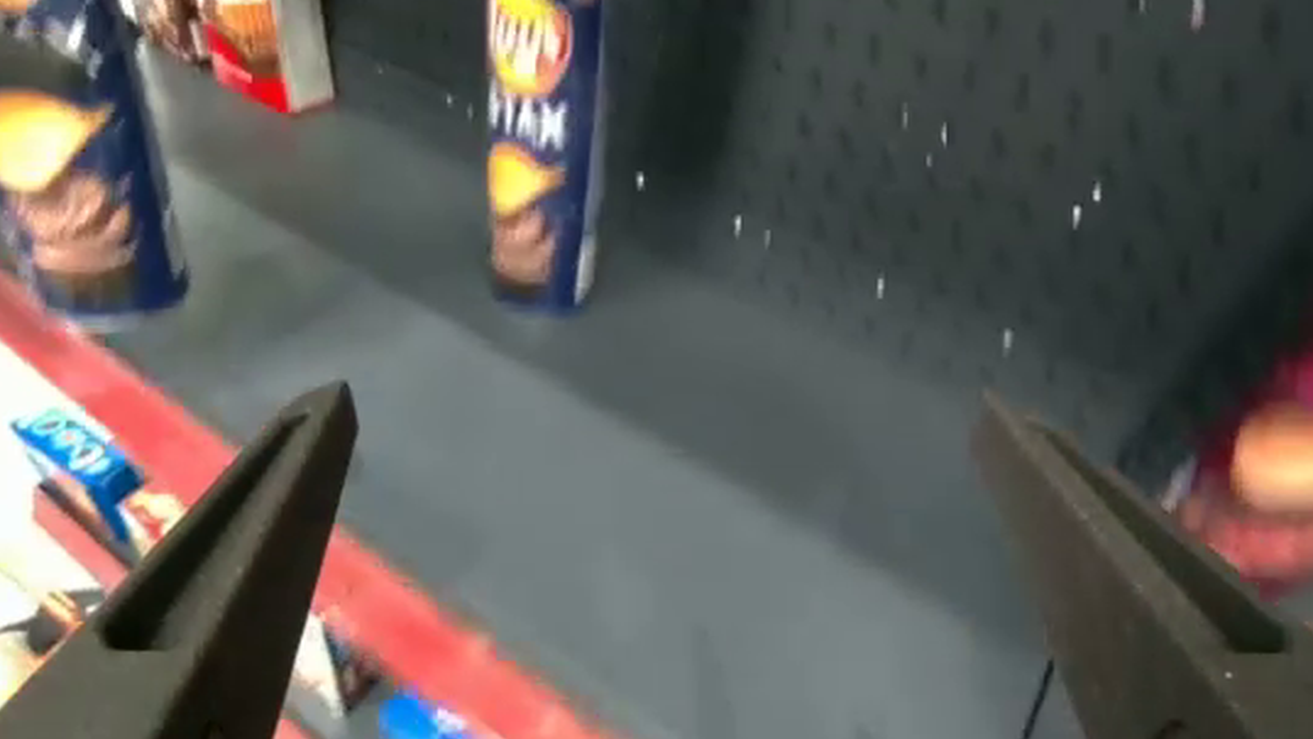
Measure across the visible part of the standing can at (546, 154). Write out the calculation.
Physical size: about 6.0 cm
Edges: (488, 154), (602, 155)
Apparent size = sqrt((602 - 488)^2 + (155 - 154)^2) = 114 px
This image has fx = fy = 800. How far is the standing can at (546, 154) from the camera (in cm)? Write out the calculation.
Depth = focal length * physical size / apparent size = 800 * 6.0 / 114 = 42.1 cm
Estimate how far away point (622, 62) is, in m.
0.479
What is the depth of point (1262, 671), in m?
0.074
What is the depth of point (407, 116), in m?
0.599
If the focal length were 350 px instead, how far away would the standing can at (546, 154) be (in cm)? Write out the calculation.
Depth = focal length * physical size / apparent size = 350 * 6.0 / 114 = 18.4 cm
